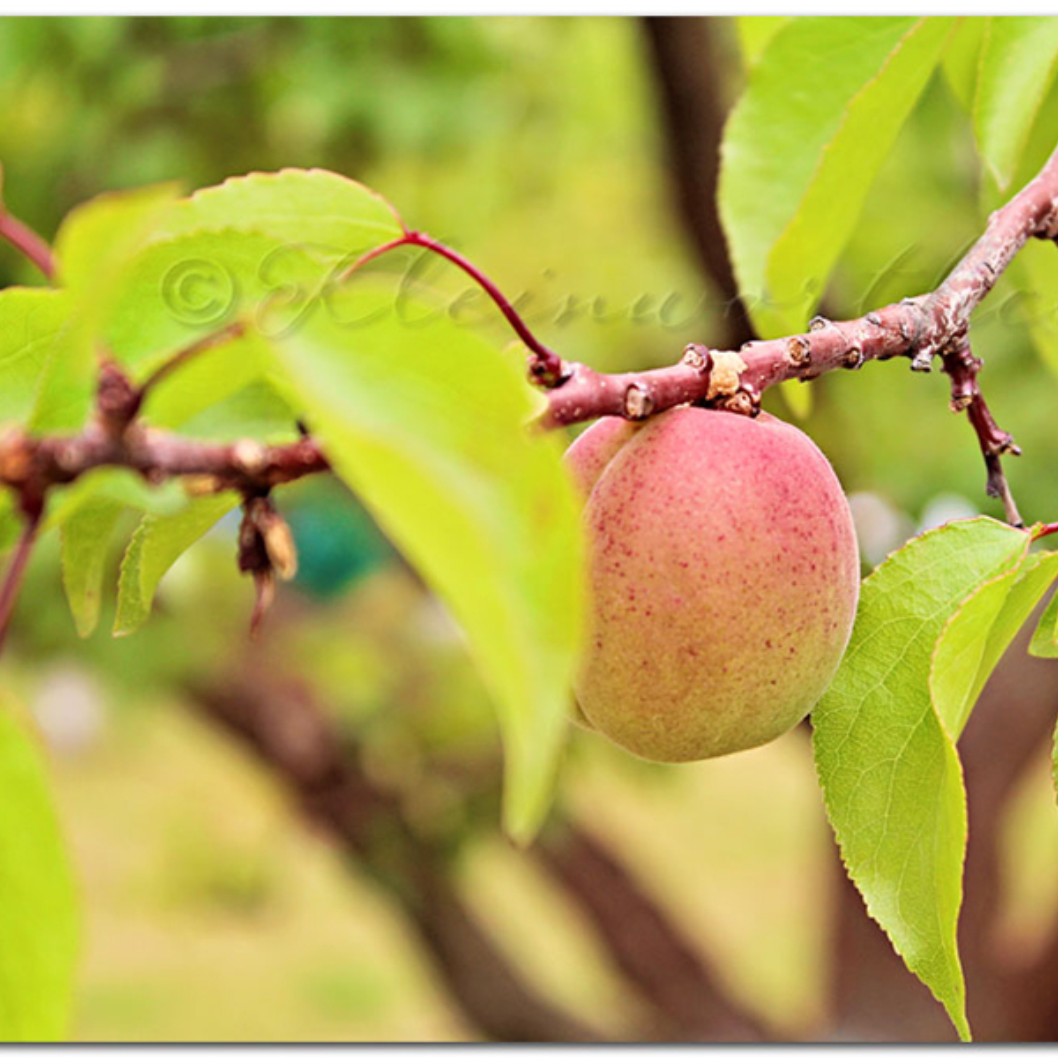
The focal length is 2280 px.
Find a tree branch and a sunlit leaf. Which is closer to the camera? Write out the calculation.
Tree branch: pixel (908, 314), depth ~ 33.0 cm
Sunlit leaf: pixel (461, 505), depth ~ 23.3 cm
Depths: 23.3 < 33.0
Closer: sunlit leaf
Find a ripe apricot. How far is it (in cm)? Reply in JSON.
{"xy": [709, 581], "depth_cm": 30.5}
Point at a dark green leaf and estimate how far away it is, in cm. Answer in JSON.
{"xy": [907, 748], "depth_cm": 32.5}
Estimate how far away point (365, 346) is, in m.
0.249
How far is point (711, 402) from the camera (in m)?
0.315
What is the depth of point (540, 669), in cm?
23.2
